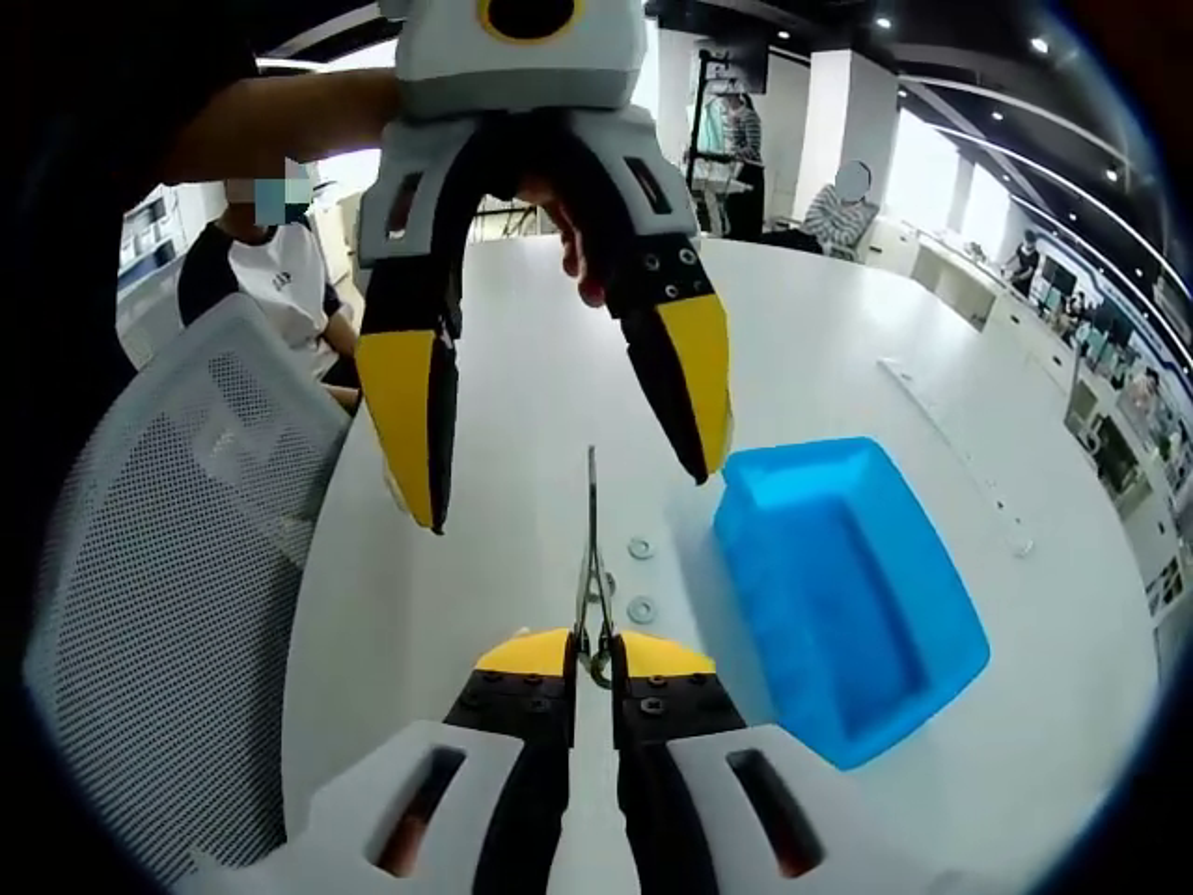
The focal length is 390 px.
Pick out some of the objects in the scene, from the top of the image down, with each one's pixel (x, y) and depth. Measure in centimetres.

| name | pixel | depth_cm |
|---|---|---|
| white cabinet | [327, 222] | 223.0 |
| white cabinet | [891, 245] | 221.9 |
| metal washer | [640, 610] | 19.4 |
| blue plastic tray | [858, 614] | 18.3 |

